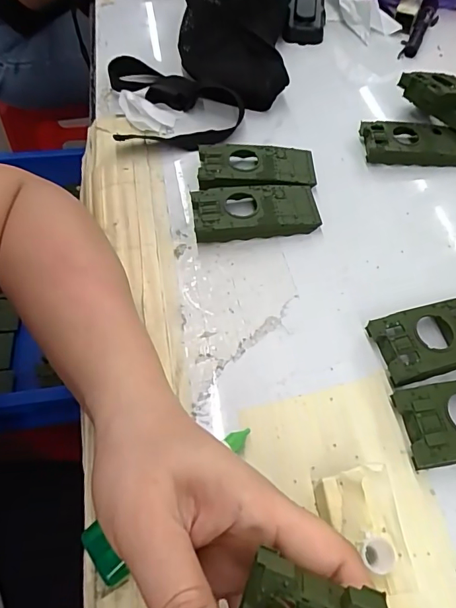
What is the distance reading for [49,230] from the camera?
0.30 m

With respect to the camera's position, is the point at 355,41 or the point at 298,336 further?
the point at 355,41

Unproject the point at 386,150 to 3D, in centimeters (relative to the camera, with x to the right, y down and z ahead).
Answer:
(15.0, -14.5, 39.7)

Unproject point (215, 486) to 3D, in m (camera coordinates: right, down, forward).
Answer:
(-0.004, 0.070, 0.183)

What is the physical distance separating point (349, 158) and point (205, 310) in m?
0.22

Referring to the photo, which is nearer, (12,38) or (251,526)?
(251,526)

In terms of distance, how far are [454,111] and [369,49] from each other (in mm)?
175

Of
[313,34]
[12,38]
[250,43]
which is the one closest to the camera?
[250,43]

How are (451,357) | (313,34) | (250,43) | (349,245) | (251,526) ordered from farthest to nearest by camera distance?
(313,34), (250,43), (349,245), (451,357), (251,526)

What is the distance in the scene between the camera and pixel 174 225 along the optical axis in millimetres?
380

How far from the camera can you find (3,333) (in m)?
0.56

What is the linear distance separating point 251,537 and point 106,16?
2.012ft

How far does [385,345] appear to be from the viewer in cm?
30.1

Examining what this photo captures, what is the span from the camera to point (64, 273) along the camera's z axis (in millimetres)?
279

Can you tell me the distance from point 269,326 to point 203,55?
0.32 m

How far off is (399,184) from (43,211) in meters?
0.31

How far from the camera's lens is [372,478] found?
24.0 centimetres

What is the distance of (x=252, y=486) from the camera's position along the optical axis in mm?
183

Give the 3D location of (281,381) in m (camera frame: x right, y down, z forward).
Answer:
(0.037, 0.052, 0.309)

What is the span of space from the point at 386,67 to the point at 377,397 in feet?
1.44

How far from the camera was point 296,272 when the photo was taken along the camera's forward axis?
35.1 cm

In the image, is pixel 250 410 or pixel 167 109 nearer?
pixel 250 410

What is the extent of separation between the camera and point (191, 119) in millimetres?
444
